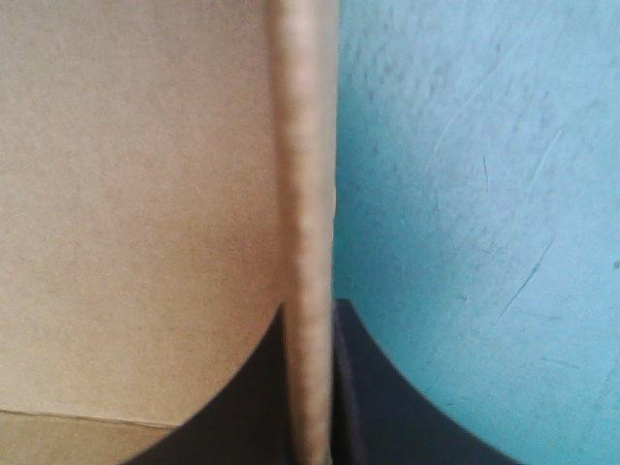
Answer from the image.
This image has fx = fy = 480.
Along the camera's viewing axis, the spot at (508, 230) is 0.242 m out.
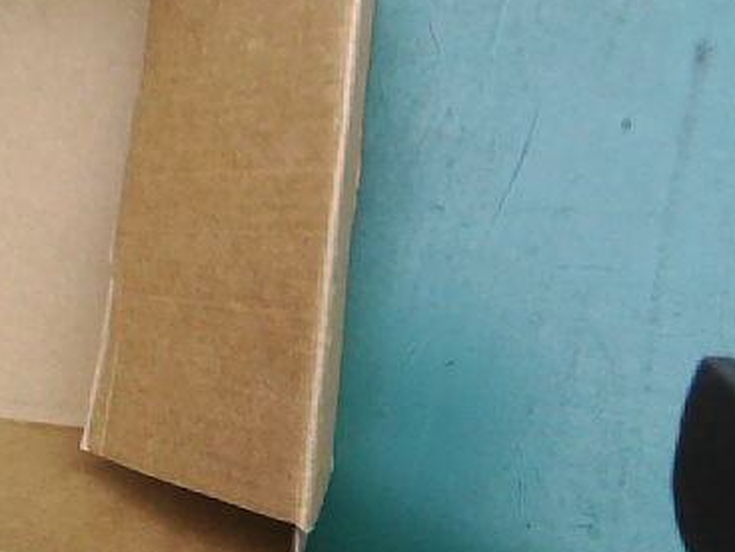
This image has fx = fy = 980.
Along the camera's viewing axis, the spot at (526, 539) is 0.351 m out.
